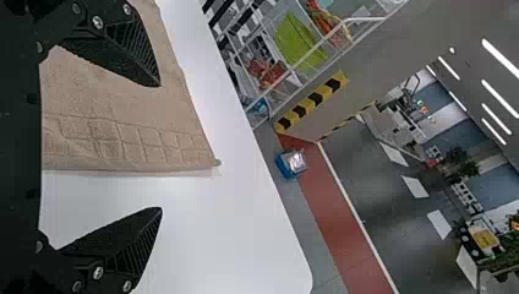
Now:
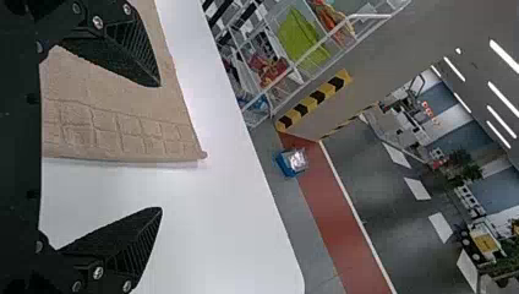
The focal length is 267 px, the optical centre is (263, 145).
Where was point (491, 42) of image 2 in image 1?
[483, 40]
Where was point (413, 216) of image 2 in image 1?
[411, 214]
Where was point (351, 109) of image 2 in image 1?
[348, 109]
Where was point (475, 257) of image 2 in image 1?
[474, 254]
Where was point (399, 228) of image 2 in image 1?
[398, 226]
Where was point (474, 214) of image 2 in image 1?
[472, 211]
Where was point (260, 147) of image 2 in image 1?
[260, 150]
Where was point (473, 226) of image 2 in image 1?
[471, 222]
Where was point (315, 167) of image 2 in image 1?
[314, 167]
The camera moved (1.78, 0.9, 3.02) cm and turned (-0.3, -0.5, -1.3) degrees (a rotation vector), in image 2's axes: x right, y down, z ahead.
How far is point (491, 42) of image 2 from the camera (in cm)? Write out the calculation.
Same point in image 1: (483, 40)
Lens distortion: small
With the camera's turn undone = (483, 40) rotated by (0.3, 0.5, 1.3) degrees = (490, 43)
Parallax in x = 490 - 491 = -1 px, too small to triangulate
Depth by eye ≈ 486.8 cm
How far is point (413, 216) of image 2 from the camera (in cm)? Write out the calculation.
Same point in image 1: (411, 214)
Lens distortion: small
With the camera's turn undone = (411, 214) rotated by (0.3, 0.5, 1.3) degrees = (412, 216)
Parallax in x = 412 - 413 = -1 px, too small to triangulate
Depth by eye ≈ 465.9 cm
